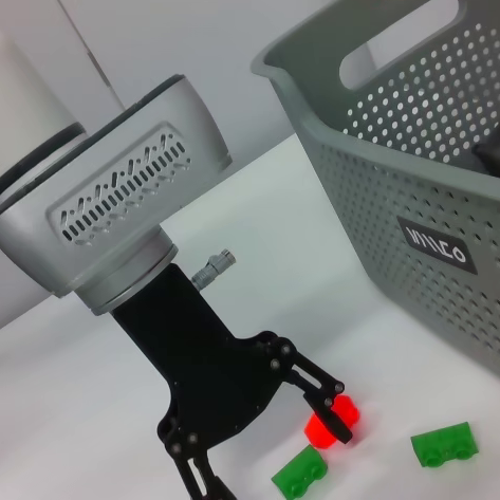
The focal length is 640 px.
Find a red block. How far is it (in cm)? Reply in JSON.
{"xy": [319, 437], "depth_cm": 39.3}
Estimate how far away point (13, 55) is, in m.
0.321
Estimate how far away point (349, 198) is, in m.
0.412
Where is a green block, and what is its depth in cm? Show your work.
Position in the image: (446, 444)
Edge pixels: (417, 454), (474, 438)
Size in pixels = sqrt((474 - 417)^2 + (454 - 438)^2) = 59 px
Actual size: about 3.1 cm
Depth = focal length * actual size / size in pixels = 640 * 3.1 / 59 = 33.6 cm
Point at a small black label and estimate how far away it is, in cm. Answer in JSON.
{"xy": [448, 248], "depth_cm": 32.4}
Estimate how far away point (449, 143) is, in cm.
52.6
